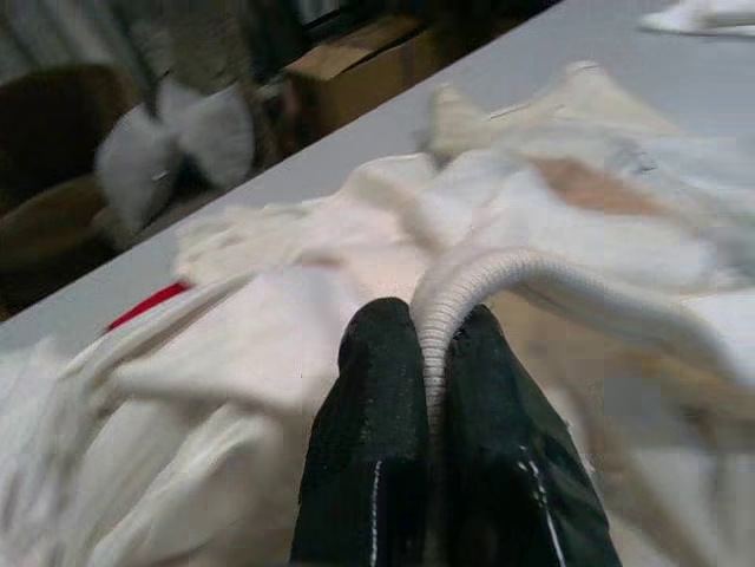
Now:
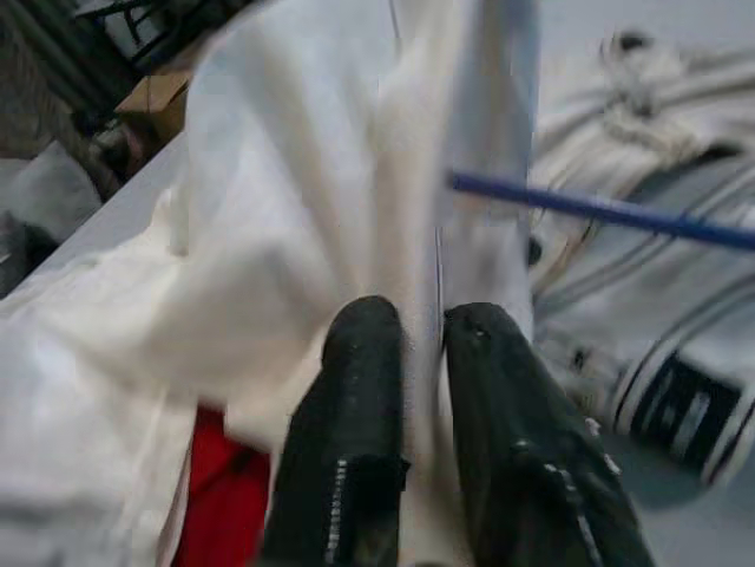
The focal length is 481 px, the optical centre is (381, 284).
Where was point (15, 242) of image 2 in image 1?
[173, 163]
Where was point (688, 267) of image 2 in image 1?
out of view
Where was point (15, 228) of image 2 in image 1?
[176, 151]
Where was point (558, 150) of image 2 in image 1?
out of view
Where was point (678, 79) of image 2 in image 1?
out of view
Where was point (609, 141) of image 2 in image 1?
out of view
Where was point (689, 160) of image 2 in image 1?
out of view
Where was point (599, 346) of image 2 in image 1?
out of view
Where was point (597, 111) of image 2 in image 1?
out of view
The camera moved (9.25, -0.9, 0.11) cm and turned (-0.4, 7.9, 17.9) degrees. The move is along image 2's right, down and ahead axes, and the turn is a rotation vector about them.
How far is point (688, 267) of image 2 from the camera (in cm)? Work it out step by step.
Same point in image 1: out of view, so can't triangulate
Estimated depth ≈ 19.1 cm
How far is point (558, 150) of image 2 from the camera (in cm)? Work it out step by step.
Same point in image 1: out of view, so can't triangulate
Estimated depth ≈ 23.3 cm
